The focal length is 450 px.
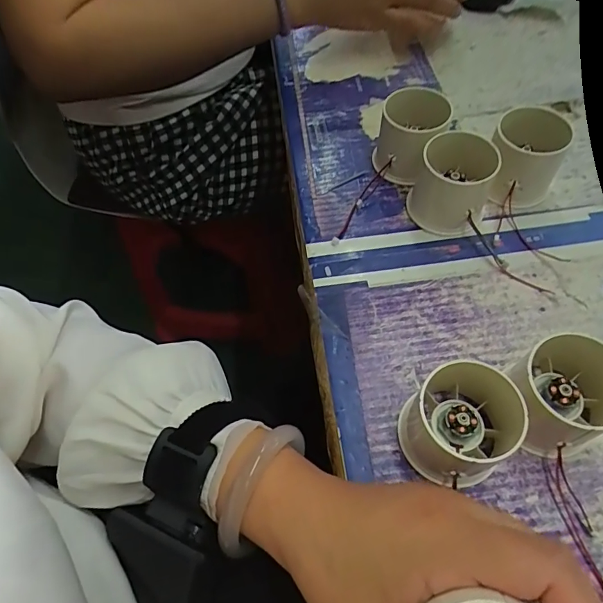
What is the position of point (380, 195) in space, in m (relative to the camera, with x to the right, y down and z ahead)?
(0.062, -0.083, 0.356)

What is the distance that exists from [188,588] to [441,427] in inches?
5.99

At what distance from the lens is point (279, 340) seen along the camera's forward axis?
105.6cm

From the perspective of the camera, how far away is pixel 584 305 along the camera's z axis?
0.297 metres

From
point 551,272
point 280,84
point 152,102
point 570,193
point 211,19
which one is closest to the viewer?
point 551,272

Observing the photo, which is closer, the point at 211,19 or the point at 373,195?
the point at 373,195

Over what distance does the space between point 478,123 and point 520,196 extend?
97 mm

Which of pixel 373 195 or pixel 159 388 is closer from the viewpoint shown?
pixel 159 388

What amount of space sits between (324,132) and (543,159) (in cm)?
17.4

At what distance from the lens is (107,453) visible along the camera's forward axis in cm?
24.8

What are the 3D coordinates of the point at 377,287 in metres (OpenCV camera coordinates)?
(0.053, -0.010, 0.314)

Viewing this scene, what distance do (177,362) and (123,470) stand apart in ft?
0.215

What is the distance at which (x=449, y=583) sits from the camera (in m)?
0.164

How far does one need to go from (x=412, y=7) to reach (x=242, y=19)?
6.40 inches

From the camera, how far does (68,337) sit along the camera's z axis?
276 mm

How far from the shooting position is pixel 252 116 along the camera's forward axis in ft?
1.856

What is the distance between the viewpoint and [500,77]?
0.433 meters

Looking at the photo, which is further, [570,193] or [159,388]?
[570,193]

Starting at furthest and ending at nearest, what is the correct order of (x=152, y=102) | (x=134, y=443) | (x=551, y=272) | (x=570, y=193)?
(x=152, y=102)
(x=570, y=193)
(x=551, y=272)
(x=134, y=443)

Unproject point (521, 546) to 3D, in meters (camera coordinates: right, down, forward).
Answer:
(0.077, 0.086, 0.158)

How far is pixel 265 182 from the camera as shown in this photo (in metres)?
0.600

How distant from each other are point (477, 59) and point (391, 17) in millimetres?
97

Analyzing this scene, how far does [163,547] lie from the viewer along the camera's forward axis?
0.235 metres
